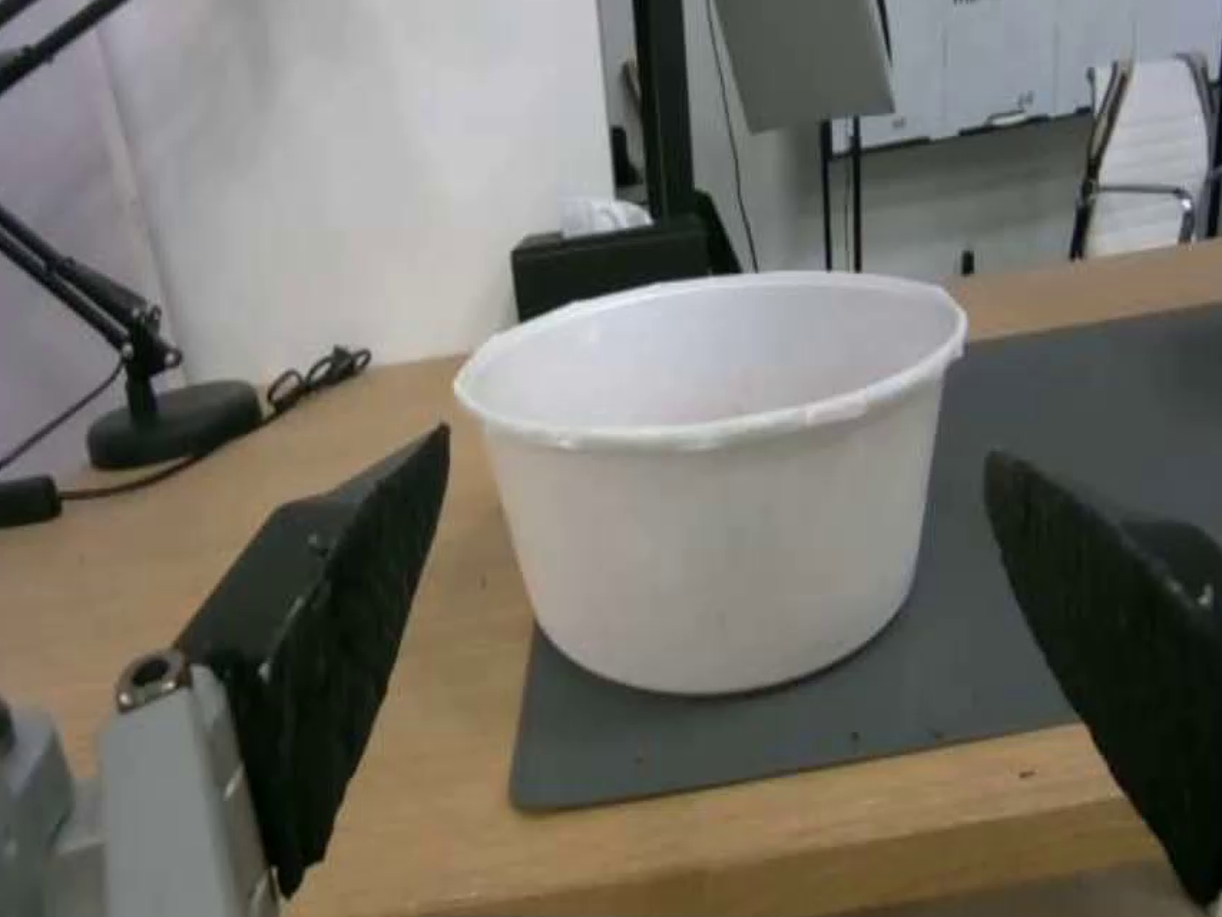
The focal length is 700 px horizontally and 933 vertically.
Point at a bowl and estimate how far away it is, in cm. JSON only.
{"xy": [718, 476], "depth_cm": 22.7}
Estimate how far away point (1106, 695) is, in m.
0.093
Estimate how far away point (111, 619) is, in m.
0.392
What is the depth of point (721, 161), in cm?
295.8
